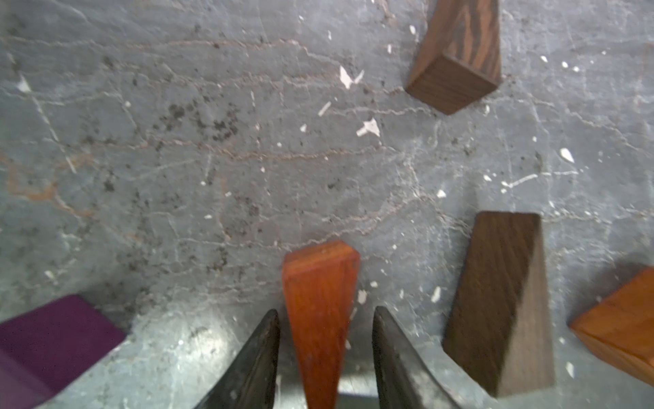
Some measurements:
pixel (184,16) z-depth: 0.09m
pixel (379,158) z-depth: 0.11m
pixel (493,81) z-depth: 0.08m
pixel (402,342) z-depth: 0.08m
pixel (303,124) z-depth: 0.10m
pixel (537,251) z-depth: 0.08m
